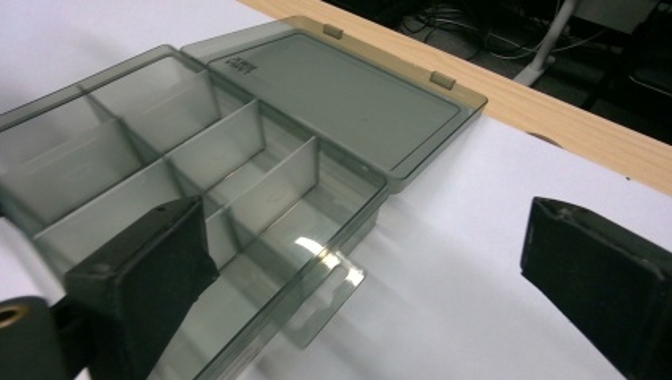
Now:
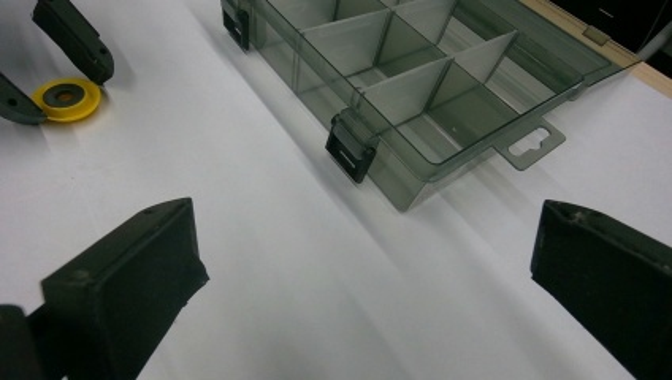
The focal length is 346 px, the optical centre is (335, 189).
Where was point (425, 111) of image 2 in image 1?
[241, 250]
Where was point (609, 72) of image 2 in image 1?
[457, 123]
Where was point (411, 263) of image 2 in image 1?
out of view
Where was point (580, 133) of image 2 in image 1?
[428, 213]
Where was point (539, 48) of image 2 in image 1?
[341, 152]
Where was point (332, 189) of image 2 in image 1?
out of view
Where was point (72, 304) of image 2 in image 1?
on the gripper
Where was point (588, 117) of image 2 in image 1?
[438, 188]
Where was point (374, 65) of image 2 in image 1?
hidden
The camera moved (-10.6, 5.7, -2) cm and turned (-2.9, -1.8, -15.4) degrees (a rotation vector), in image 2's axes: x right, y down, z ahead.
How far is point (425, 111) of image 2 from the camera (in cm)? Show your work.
Match in image 1: (241, 250)
Lens distortion: small
Corrected for the turn = (241, 250) rotated by (2.9, 1.8, 15.4) degrees = (243, 207)
Shift in x = 243 - 425 = -182 px
Pixels from centre = 243 - 335 = -92 px
Depth = (focal length * move right - pixels from centre * move ahead) / shift = (346 * (-10.6) - (-92) * (-2)) / (-182) = (-3667.6 - 184) / (-182) = -3851.6 / (-182) = 21.2 cm
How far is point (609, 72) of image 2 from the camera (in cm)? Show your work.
Match in image 1: (457, 123)
Lens distortion: small
Corrected for the turn = (457, 123) rotated by (2.9, 1.8, 15.4) degrees = (486, 141)
Shift in x = 486 - 609 = -123 px
Pixels from centre = 486 - 335 = 151 px
Depth = (focal length * move right - pixels from centre * move ahead) / shift = (346 * (-10.6) - 151 * (-2)) / (-123) = (-3667.6 - (-302)) / (-123) = -3365.6 / (-123) = 27.4 cm
